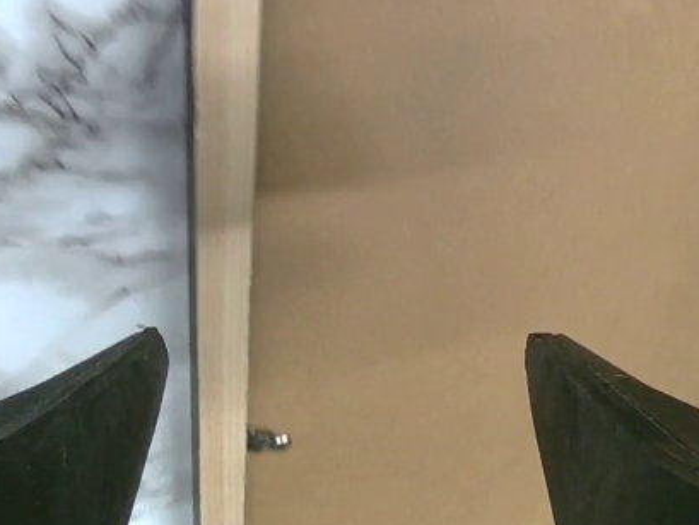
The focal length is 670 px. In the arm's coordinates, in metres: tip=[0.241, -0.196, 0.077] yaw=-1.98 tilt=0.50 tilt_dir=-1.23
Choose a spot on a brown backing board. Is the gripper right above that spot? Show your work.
Brown backing board: at (597, 96)
Spot straight below the gripper: (285, 238)
Offset right in the image ≈ 0.101 m
Offset up in the image ≈ 0.031 m
Image right, in the arm's axes = (cos(yaw), sin(yaw)) = (cos(-1.98), sin(-1.98)) = (-0.398, -0.917)
Image up, in the arm's axes = (-sin(yaw), cos(yaw)) = (0.917, -0.398)
Move = offset right · image right + offset up · image up = 0.101 · (-0.398, -0.917) + 0.031 · (0.917, -0.398) = (-0.012, -0.105) m
New position = tip + move = (0.241, -0.196) + (-0.012, -0.105) = (0.229, -0.301) m
Distance to move = √((-0.012)² + (-0.105)²) = 0.106 m
Lined up (within 0.02 m)? 0.106 ≥ 0.02, so no
